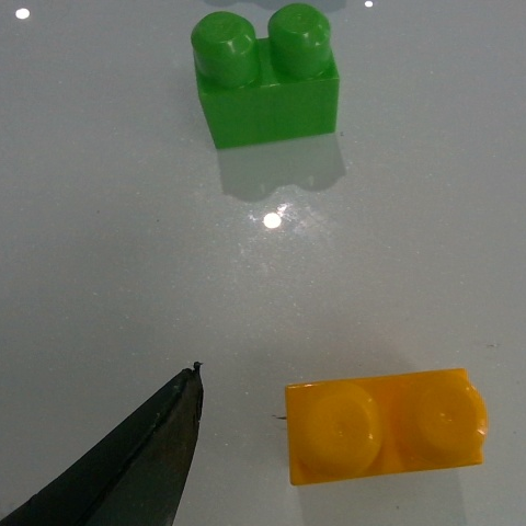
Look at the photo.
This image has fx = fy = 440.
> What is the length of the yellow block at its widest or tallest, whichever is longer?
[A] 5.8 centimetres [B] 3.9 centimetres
[A]
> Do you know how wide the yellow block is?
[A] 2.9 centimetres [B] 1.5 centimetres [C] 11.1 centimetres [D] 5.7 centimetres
[A]
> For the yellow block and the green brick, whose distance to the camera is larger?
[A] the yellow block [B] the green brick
[B]
